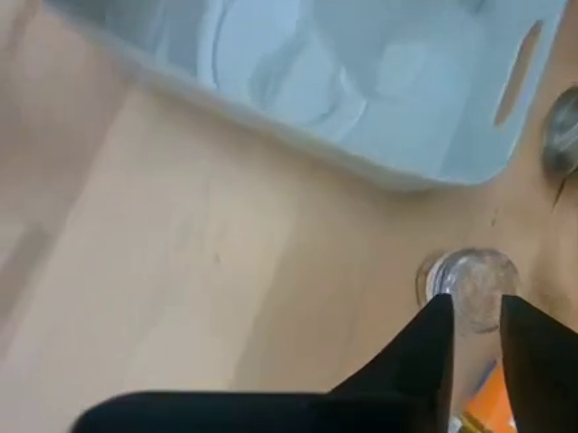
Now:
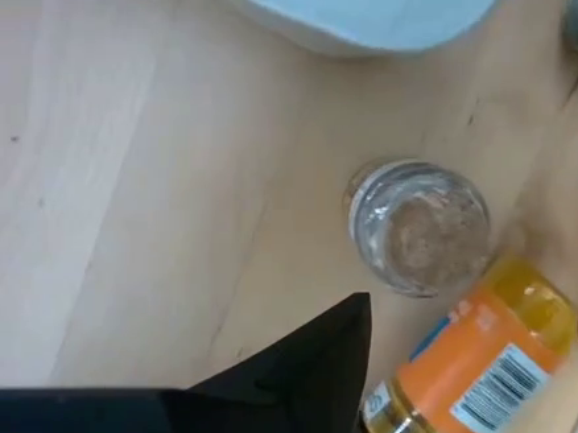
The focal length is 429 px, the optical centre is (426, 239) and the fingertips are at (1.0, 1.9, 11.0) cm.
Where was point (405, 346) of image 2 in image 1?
[468, 387]
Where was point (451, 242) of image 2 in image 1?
[499, 290]
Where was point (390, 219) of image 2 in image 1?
[459, 281]
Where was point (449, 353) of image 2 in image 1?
[499, 384]
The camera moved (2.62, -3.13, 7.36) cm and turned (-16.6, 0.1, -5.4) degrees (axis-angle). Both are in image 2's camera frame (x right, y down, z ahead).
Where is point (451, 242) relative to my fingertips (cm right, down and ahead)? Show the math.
In image 1: (499, 290)
Lens distortion: small
Corrected for the turn = (499, 290) rotated by (16.6, -0.1, 5.4) degrees = (499, 172)
Disparity in y = 172 − 242 = -70 px
Pixels from centre = 172 − 239 = -67 px
Depth = (focal length × move down − pixels from centre × move ahead) ÷ disparity = (429 × (-3.13) − (-67) × 7.36) ÷ (-70) = (-1342.77 − (-493.12)) ÷ (-70) = -849.65 ÷ (-70) = 12.1 cm
Right of the camera = (x − centre x) × depth ÷ focal length = (451 − 426) × 12.1 ÷ 429 = 0.7 cm
Down from the camera = (y − centre y) × depth ÷ focal length = (242 − 239) × 12.1 ÷ 429 = 0.1 cm
Offset = (right, down, depth) − fingertips = (0.7, 0.1, 12.1) − (1.0, 1.9, 11.0) = (-0.3, -1.8, 1.1) cm
If I closed now, would that point be between the fingertips? no
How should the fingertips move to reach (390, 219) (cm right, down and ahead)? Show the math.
In image 1: (459, 281)
Lens distortion: small
Corrected for the turn = (459, 281) rotated by (16.6, -0.1, 5.4) degrees = (460, 159)
Disparity in x = 460 − 390 = 70 px
Pixels from centre = 460 − 426 = 34 px
Depth = (focal length × move right − pixels from centre × move ahead) ÷ disparity = (429 × 2.62 − 34 × 7.36) ÷ 70 = (1123.98 − 250.24) ÷ 70 = 873.74 ÷ 70 = 12.5 cm
Right of the camera = (x − centre x) × depth ÷ focal length = (390 − 426) × 12.5 ÷ 429 = -1.0 cm
Down from the camera = (y − centre y) × depth ÷ focal length = (219 − 239) × 12.5 ÷ 429 = -0.6 cm
Offset = (right, down, depth) − fingertips = (-1.0, -0.6, 12.5) − (1.0, 1.9, 11.0) = (-2.0, -2.5, 1.5) cm
If I closed now, would that point be between the fingertips? no
